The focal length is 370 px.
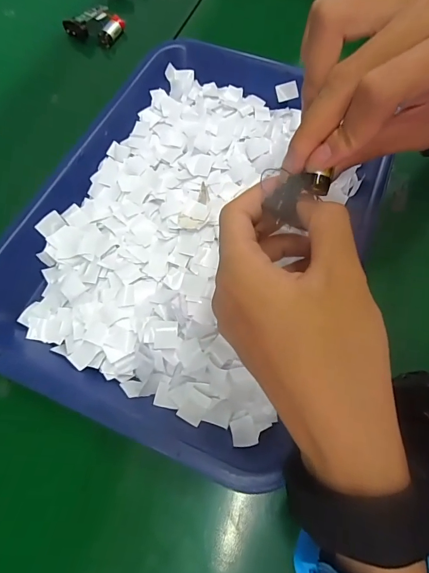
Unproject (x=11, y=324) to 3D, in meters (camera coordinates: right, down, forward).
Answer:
(-0.141, 0.025, 0.269)

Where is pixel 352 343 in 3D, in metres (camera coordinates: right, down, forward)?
(0.059, 0.023, 0.157)

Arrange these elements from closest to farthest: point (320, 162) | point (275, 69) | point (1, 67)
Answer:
point (320, 162)
point (275, 69)
point (1, 67)

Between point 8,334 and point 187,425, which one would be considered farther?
point 8,334

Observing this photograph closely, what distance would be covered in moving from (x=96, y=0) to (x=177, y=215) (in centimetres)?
35.5

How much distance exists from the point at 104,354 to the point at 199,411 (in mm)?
73

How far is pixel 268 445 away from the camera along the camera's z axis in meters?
0.23

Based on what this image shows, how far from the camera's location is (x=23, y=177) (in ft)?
1.39

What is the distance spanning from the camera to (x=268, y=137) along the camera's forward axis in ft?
1.06

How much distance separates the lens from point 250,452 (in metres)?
0.23

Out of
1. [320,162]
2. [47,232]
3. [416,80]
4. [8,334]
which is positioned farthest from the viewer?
[47,232]

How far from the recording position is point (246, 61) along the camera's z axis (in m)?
0.34

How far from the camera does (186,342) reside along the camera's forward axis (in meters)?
0.25

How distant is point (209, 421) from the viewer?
0.24 meters

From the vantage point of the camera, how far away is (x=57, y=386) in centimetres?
24.1

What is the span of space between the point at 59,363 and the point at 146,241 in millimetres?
105

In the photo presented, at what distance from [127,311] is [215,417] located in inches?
3.67

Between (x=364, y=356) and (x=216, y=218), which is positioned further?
(x=216, y=218)

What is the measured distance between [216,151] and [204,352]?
18.0cm

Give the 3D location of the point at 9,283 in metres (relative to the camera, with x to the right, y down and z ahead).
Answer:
(-0.146, -0.003, 0.271)

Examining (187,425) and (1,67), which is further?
(1,67)

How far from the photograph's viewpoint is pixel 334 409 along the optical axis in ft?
0.50

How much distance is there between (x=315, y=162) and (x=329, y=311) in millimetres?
74
